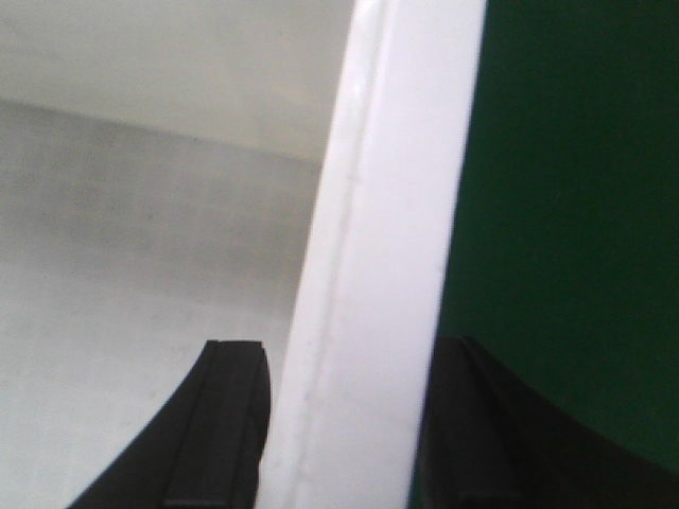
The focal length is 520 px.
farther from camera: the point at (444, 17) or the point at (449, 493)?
the point at (444, 17)
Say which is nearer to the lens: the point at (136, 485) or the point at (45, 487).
the point at (136, 485)
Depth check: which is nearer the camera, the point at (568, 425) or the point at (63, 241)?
the point at (568, 425)
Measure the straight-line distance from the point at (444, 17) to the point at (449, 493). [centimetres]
8.5 cm
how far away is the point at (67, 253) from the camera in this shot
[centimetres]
28.4 cm
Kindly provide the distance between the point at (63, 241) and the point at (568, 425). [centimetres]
27.4 cm
